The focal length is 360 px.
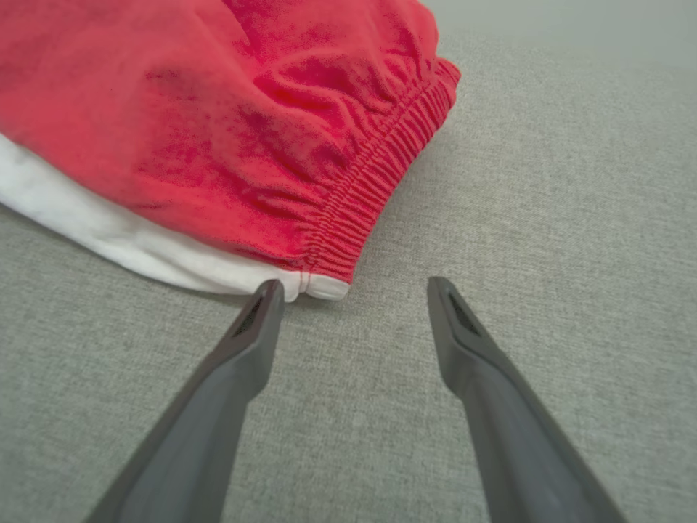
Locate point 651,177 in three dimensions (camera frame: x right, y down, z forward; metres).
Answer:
(0.161, -0.045, 0.189)

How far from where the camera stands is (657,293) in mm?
143

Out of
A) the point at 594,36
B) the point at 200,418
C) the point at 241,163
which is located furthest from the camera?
the point at 594,36

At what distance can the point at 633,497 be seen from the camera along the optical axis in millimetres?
104

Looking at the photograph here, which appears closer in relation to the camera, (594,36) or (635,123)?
(635,123)

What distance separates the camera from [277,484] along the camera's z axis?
0.104 m

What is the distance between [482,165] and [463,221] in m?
0.043

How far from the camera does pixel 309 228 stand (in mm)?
117

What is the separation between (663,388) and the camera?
122mm

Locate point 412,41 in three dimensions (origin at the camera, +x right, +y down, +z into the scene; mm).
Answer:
(21, -73, 119)

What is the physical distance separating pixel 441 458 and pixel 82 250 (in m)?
0.154

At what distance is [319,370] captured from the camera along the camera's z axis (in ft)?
0.394

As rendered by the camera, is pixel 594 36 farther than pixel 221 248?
Yes

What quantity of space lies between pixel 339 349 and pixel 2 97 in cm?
17.4

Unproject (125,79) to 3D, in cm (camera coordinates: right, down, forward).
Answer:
(-7.7, -6.3, 11.9)

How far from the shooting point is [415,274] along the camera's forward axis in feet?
0.465

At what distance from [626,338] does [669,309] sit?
27mm

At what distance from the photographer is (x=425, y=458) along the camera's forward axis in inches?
4.27

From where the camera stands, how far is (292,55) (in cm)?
11.5

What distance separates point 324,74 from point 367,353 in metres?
0.093

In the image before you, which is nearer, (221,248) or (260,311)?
(260,311)

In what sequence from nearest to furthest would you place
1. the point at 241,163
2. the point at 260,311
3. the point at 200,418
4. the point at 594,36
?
1. the point at 200,418
2. the point at 260,311
3. the point at 241,163
4. the point at 594,36

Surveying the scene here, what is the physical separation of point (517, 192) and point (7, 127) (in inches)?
8.77
